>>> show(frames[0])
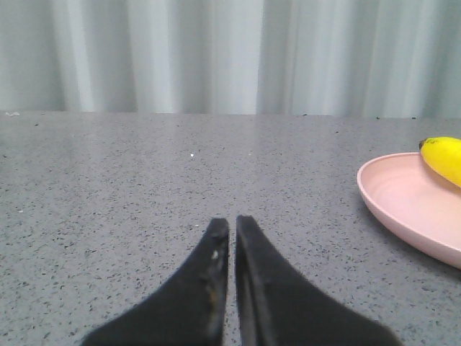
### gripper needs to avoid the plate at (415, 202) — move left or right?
left

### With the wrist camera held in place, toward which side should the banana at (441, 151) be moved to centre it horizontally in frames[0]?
left

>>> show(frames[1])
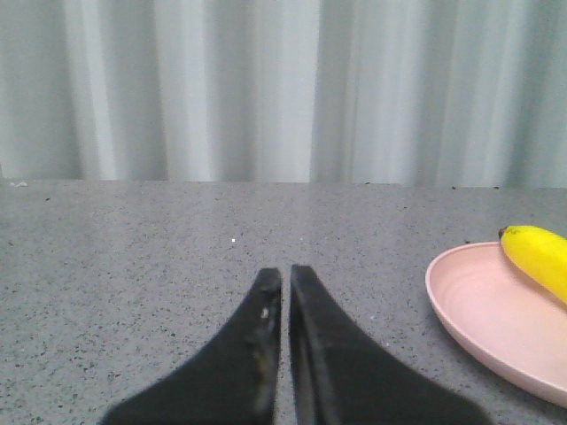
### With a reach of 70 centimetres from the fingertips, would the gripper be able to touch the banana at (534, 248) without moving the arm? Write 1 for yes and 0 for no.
1

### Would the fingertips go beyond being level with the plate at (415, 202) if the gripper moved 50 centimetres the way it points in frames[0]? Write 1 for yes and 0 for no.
1

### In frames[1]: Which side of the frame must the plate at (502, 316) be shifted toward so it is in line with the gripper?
left

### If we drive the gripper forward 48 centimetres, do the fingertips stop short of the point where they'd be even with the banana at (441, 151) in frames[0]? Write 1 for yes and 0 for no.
0

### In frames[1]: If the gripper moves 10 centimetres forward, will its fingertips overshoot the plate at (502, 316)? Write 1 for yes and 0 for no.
0

